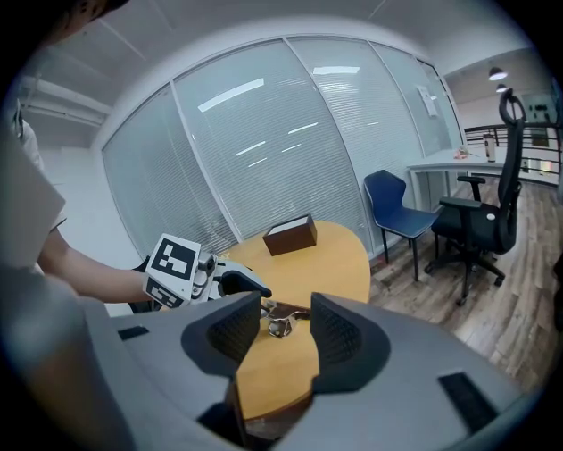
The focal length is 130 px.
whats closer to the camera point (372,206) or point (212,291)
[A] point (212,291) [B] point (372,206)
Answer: A
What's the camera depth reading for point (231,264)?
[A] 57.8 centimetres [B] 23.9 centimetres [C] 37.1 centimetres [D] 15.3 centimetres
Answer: B
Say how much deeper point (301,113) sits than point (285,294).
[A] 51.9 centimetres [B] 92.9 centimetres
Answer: A
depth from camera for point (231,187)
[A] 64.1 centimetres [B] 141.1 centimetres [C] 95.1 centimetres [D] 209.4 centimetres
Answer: C
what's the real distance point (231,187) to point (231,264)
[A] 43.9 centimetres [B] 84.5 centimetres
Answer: B
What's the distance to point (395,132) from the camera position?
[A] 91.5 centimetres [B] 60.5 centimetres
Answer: A
